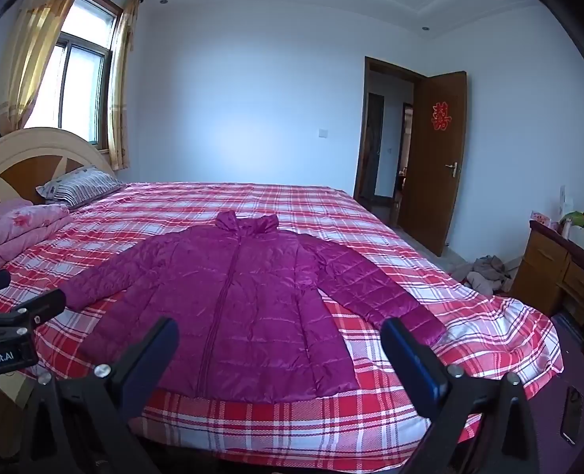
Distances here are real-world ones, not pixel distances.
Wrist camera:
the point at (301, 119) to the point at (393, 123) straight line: 262.7 centimetres
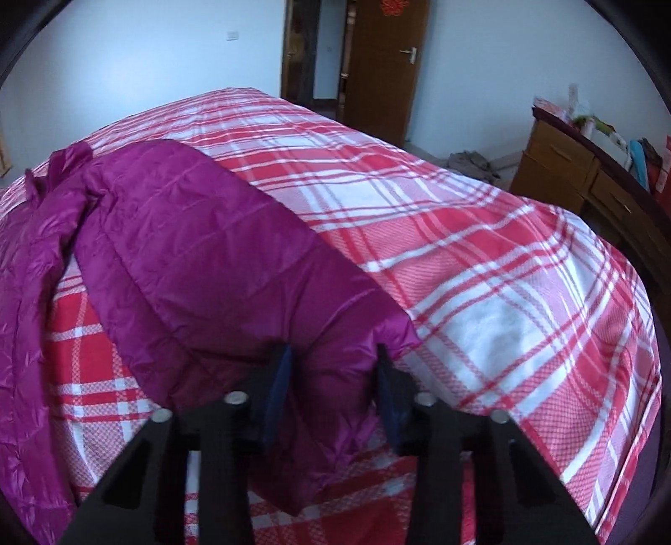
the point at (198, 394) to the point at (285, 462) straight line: 4.5 centimetres
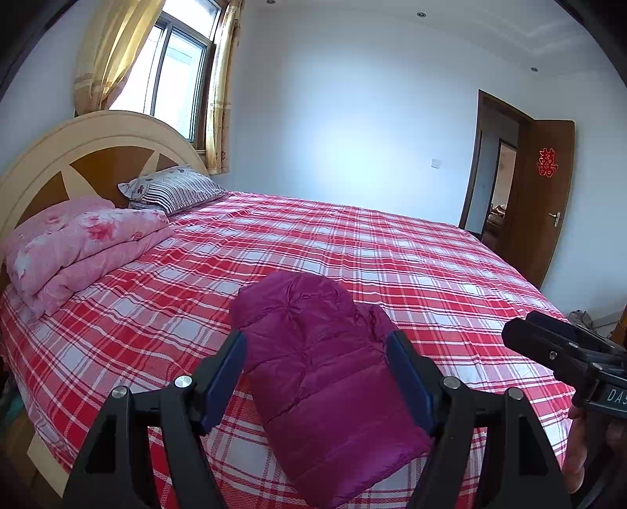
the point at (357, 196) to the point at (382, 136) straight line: 70.3 centimetres
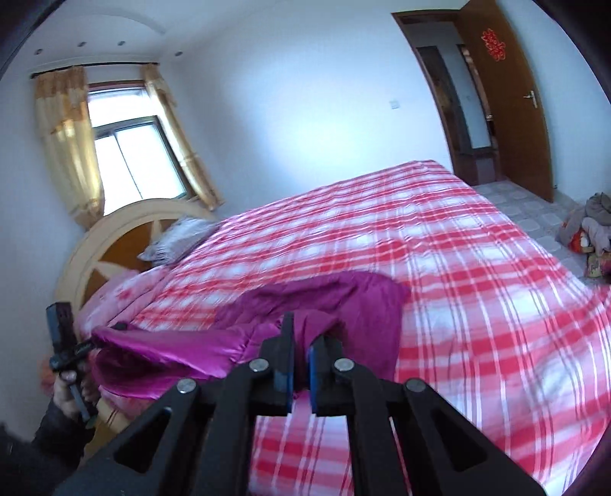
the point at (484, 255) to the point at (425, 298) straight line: 18.7 centimetres
